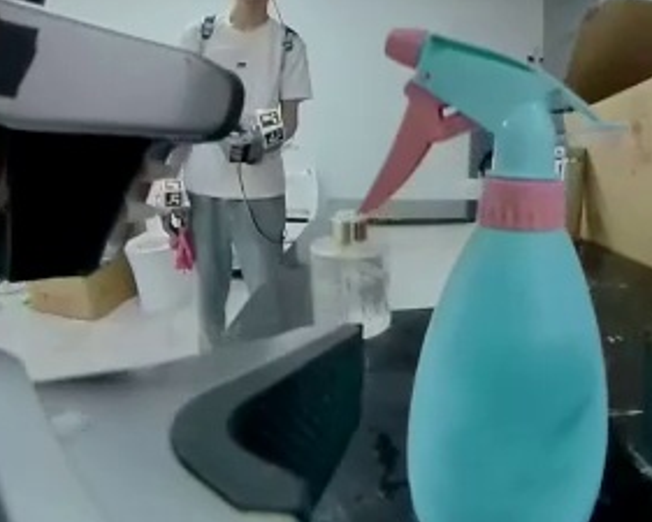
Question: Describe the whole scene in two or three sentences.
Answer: A turquoise spray bottle with a pink trigger and collar stands in the foreground on a dark surface, with a clear bottle with a gold-coloured cap behind it. Grey and black gripper parts fill the left side of the view. In the background, a person in a white T-shirt and grey trousers stands in a pale room near a white bin and a cardboard box.

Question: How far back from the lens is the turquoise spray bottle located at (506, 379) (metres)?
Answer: 0.10 metres.

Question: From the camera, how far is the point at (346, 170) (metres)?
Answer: 2.50 metres.

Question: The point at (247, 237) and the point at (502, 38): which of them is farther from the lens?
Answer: The point at (502, 38).

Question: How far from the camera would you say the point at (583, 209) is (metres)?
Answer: 0.48 metres.

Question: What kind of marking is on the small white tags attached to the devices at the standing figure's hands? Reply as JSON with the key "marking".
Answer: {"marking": "black-and-white square code pattern"}

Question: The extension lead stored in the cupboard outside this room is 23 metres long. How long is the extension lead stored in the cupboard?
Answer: 23 metres

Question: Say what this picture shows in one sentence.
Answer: It shows a close view of a turquoise and pink spray bottle beside a robotic gripper, with a person holding devices in the background.

